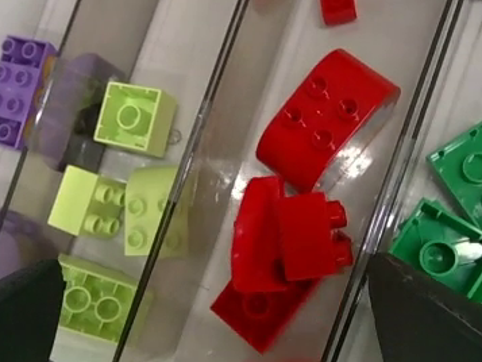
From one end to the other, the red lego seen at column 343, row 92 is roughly 2.3 in.
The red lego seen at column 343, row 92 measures 1.2 in across.
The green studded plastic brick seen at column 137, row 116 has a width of 1.4 in.
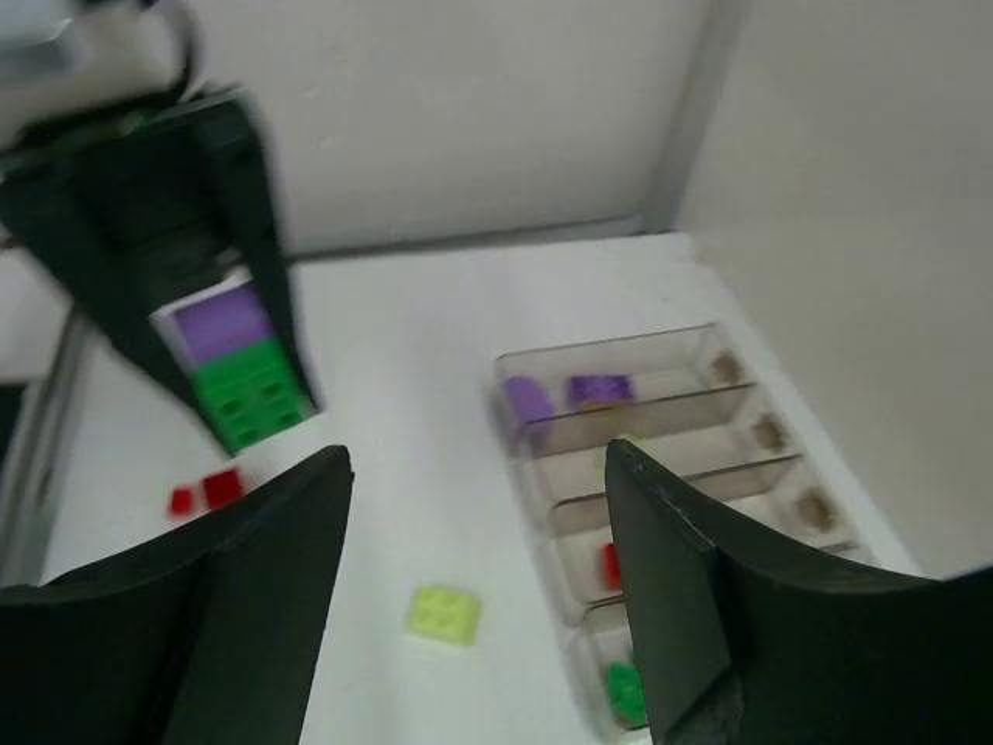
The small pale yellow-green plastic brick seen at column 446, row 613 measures 1.9 in across.
